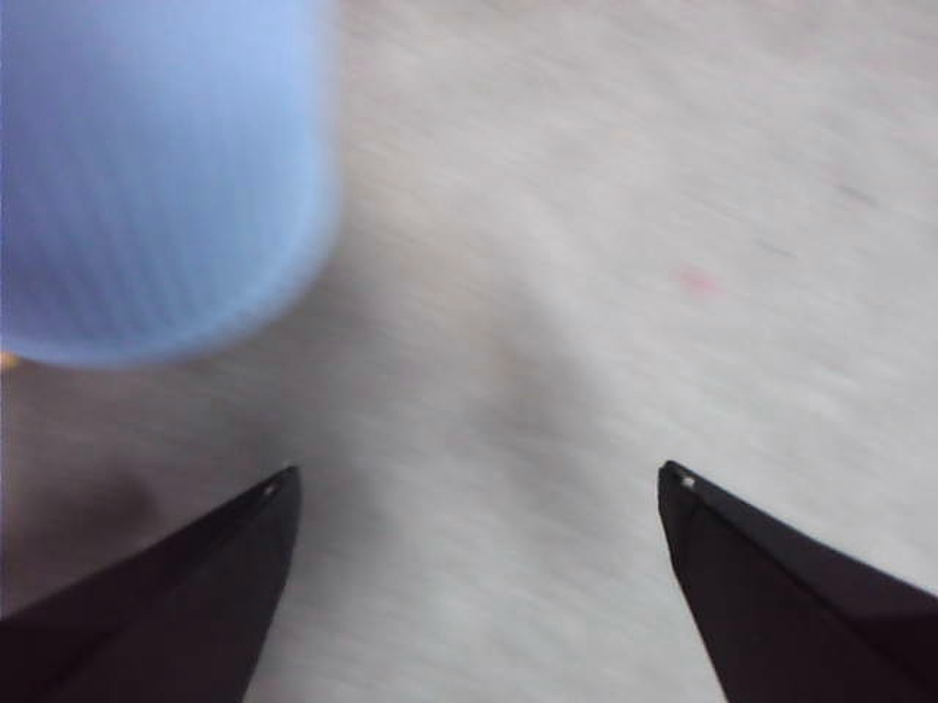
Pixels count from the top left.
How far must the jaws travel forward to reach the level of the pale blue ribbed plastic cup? The fingertips would draw even with the pale blue ribbed plastic cup after a forward move of 1.1 centimeters.
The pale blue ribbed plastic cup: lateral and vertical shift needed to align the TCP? For the TCP to aim directly at the pale blue ribbed plastic cup, the required in-plane correction is 5.7 centimeters to the left and 5.2 centimeters up.
